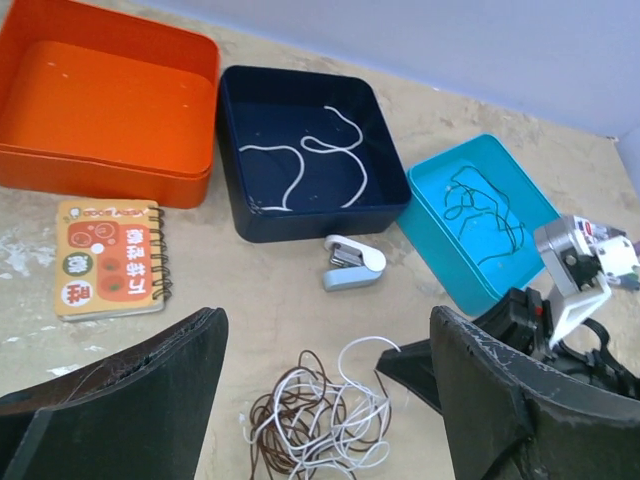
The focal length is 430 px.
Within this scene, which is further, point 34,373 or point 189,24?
point 189,24

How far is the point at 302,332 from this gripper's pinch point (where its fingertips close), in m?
0.275

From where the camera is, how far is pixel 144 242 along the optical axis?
0.392 m

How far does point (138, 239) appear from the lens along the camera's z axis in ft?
1.284

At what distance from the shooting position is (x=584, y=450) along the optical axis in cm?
5.1

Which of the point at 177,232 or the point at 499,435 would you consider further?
the point at 177,232

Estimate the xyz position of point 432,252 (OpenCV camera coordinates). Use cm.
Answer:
(13.0, 1.4, 48.8)

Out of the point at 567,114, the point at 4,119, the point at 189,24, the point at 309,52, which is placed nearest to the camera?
the point at 4,119

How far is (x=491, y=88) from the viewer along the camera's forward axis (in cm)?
68.8

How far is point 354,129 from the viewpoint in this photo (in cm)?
55.9

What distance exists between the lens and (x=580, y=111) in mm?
740

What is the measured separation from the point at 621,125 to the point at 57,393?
0.968m

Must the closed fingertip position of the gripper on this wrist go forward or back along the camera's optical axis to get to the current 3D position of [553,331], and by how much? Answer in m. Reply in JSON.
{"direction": "forward", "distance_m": 0.110}

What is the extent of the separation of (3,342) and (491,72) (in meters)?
0.690

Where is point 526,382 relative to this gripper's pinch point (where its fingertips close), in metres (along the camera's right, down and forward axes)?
(0.037, 0.001, -0.069)

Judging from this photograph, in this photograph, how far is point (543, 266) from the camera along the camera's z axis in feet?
1.621

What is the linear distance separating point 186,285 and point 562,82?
665 mm

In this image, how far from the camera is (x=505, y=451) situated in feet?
0.252

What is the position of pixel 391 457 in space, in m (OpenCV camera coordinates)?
(0.066, 0.200, 0.387)

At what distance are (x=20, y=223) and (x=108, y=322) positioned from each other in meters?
0.114

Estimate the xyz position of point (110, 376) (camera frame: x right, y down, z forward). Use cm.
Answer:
(-4.0, 2.6, 8.6)

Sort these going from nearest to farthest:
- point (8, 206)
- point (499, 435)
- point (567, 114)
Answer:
point (499, 435) → point (8, 206) → point (567, 114)

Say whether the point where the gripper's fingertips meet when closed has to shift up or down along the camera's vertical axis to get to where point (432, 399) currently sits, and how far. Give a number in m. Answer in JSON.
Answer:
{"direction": "down", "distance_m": 0.095}

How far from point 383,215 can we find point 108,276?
0.869 feet

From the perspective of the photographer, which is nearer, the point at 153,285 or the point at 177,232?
the point at 153,285

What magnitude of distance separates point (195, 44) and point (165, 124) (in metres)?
0.095

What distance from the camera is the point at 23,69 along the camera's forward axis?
17.37 inches
